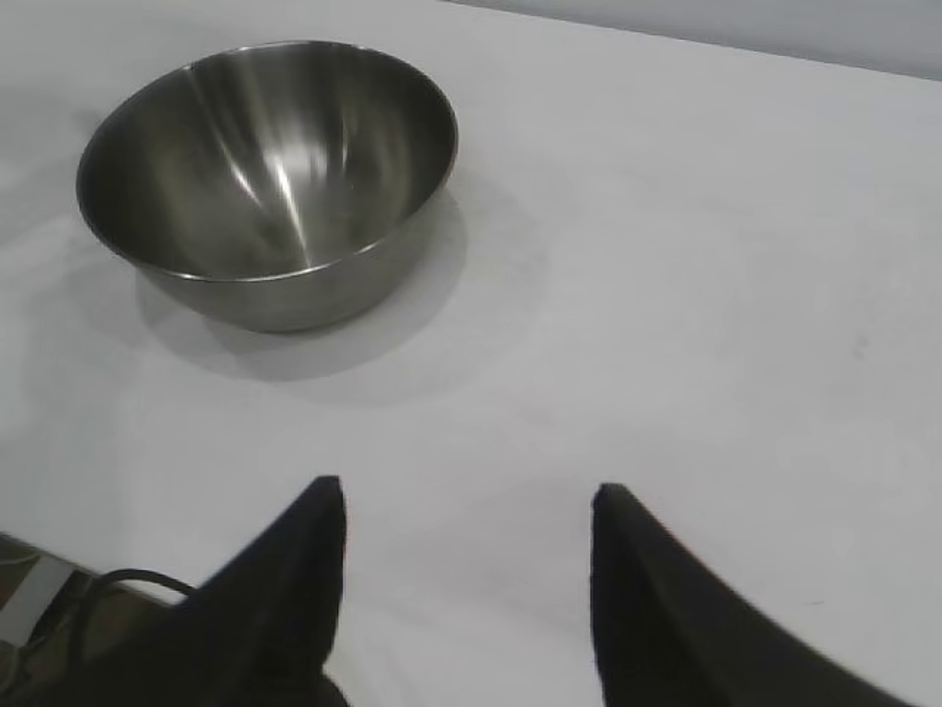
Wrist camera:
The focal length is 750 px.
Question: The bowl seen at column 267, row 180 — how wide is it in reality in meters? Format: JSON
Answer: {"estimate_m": 0.151}

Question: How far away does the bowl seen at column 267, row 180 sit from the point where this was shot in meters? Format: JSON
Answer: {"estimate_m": 0.384}

